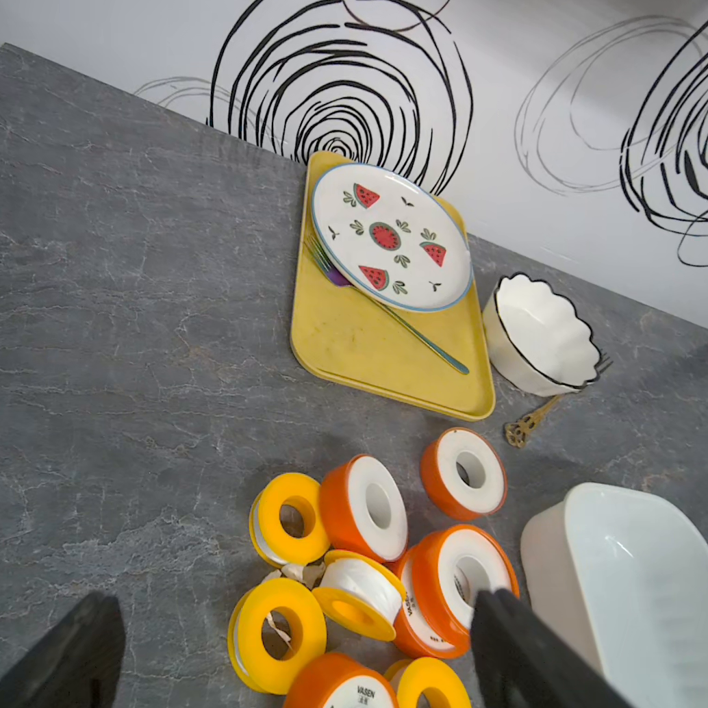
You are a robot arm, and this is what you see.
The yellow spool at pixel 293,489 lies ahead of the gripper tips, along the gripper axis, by nineteen centimetres.
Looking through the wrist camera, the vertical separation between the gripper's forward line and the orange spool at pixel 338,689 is nineteen centimetres down.
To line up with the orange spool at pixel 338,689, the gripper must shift right.
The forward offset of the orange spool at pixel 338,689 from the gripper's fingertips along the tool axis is nine centimetres.
